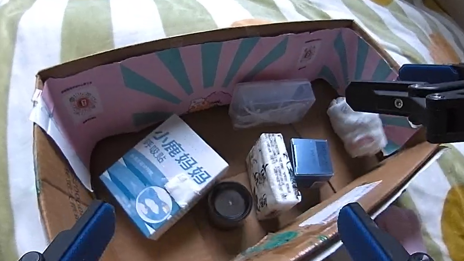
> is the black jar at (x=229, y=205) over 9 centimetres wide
No
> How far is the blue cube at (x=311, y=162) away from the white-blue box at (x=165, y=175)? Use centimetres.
The 3D distance between the blue cube at (x=311, y=162) and the white-blue box at (x=165, y=175) comes to 12.5 centimetres.
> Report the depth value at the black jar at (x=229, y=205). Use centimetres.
Seen from the camera, the black jar at (x=229, y=205) lies at a depth of 20.3 centimetres.
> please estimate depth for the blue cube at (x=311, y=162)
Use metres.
Measured from the camera, the blue cube at (x=311, y=162) is 0.226 metres away.
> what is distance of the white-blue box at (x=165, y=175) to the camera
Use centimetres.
The depth of the white-blue box at (x=165, y=175) is 19.8 centimetres.
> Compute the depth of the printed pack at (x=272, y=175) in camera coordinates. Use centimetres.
The printed pack at (x=272, y=175) is at a depth of 20.2 centimetres.
